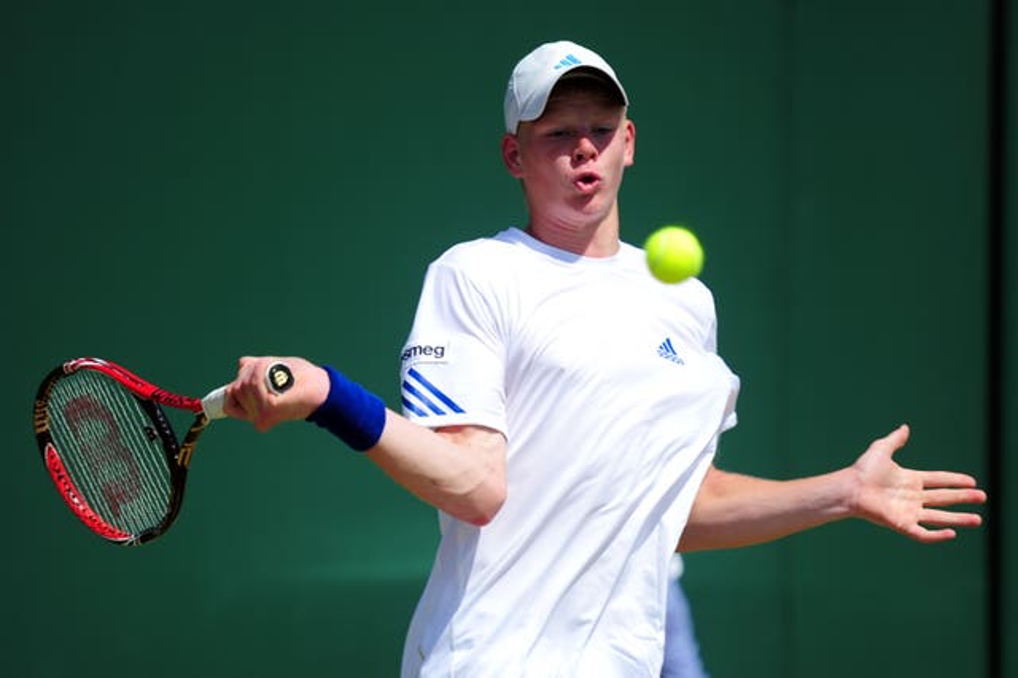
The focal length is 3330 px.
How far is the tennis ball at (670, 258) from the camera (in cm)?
577.3
